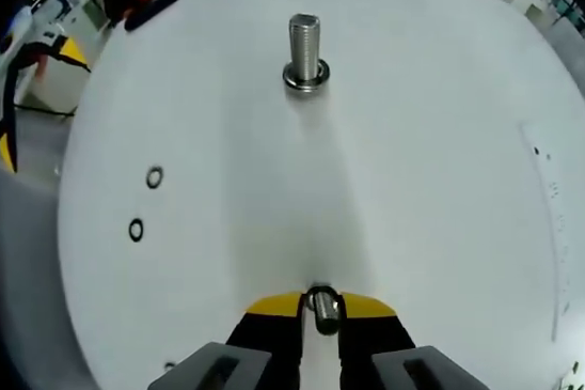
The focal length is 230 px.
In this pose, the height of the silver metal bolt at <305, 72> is seven centimetres.
